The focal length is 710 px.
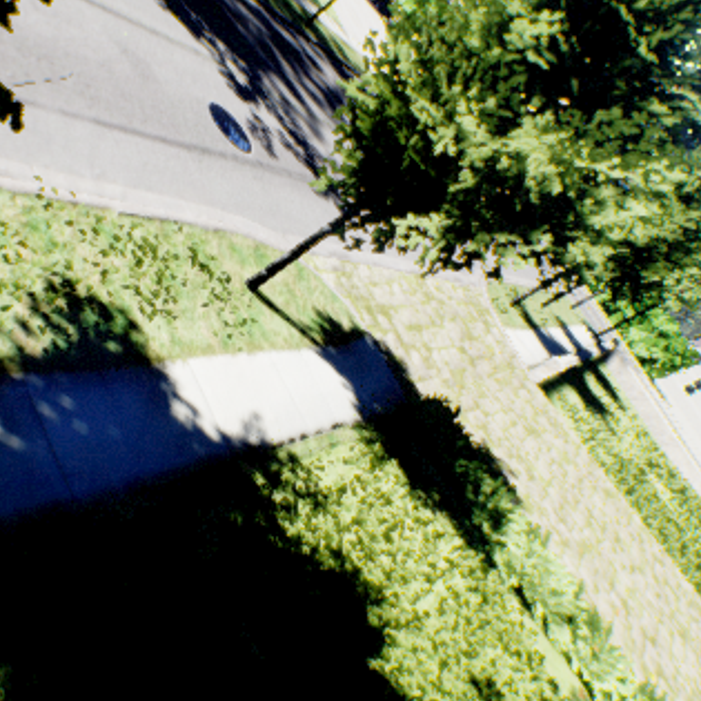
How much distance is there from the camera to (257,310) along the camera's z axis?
30.6 ft

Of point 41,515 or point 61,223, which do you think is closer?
point 41,515

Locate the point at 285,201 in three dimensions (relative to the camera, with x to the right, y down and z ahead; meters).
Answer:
(-1.23, -2.72, 12.72)

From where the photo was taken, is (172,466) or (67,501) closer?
(67,501)

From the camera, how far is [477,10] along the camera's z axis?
7.99m

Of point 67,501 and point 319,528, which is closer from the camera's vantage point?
point 67,501

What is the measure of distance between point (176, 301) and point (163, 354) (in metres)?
0.84

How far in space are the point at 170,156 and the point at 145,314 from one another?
362cm

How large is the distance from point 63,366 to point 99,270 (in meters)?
1.38

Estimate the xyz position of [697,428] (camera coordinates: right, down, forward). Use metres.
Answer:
(26.53, 5.88, 61.53)

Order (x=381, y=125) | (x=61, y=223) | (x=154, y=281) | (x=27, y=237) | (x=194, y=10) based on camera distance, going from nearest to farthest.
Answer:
1. (x=27, y=237)
2. (x=61, y=223)
3. (x=154, y=281)
4. (x=381, y=125)
5. (x=194, y=10)

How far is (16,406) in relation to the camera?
16.9 ft

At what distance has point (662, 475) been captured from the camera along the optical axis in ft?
96.5

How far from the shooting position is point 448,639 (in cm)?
859

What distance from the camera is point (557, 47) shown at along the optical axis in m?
7.59

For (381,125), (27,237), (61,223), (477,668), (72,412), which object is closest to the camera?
(72,412)

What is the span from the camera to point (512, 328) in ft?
76.2

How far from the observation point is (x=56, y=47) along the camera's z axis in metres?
8.69

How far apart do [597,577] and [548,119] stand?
389 inches

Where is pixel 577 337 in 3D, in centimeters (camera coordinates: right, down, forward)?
(1005, -74, 3482)

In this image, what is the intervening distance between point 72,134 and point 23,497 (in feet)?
16.1

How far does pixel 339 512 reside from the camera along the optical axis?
826cm

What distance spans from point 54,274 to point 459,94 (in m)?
4.34
